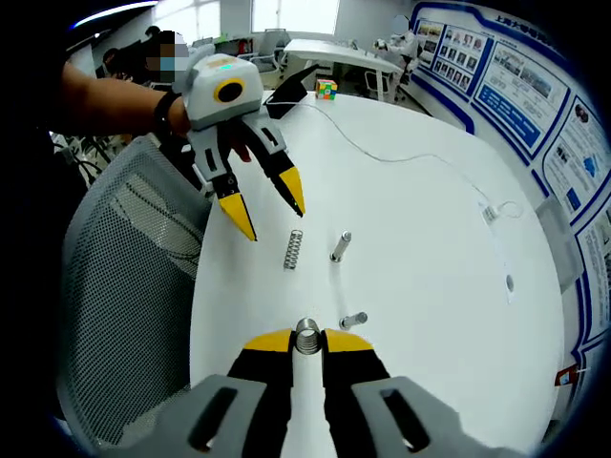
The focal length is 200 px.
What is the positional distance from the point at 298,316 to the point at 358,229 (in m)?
0.150

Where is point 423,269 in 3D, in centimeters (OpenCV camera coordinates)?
(17.3, 5.2, 26.7)

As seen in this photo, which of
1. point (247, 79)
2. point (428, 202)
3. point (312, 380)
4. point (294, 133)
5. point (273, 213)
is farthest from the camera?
point (294, 133)

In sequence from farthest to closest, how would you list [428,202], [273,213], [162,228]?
[428,202] > [273,213] > [162,228]

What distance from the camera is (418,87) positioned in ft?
8.222

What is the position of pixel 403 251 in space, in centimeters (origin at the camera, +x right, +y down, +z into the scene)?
(14.2, 2.4, 27.9)

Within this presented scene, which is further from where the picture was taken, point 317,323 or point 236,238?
point 236,238

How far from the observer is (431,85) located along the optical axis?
2159 mm

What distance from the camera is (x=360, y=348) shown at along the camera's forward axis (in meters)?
0.078

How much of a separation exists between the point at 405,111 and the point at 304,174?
22.20 inches

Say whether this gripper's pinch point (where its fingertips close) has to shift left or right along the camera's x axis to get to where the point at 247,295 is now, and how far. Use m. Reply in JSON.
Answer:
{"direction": "left", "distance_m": 0.078}

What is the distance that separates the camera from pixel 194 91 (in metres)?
0.110

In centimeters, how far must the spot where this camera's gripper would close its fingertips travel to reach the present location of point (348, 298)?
12.3

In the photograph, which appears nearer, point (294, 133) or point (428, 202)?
point (428, 202)

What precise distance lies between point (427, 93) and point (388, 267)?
3.722 meters

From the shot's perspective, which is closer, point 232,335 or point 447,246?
point 232,335

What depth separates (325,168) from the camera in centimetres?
35.2

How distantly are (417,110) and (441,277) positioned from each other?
3459 mm

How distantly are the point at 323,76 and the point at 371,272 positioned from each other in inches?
148.35

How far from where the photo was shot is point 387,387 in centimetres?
4.7

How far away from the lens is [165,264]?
0.718ft

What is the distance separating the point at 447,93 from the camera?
1.894 m

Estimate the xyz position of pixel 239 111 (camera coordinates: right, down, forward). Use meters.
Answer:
(-0.070, -0.124, 0.164)

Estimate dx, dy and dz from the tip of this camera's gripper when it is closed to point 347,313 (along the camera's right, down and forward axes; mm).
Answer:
(43, 33, 103)

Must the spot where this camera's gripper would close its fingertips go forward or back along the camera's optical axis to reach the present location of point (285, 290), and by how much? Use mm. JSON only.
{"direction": "forward", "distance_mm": 111}

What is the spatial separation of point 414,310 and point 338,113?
0.515 m

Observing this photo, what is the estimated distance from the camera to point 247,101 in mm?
156
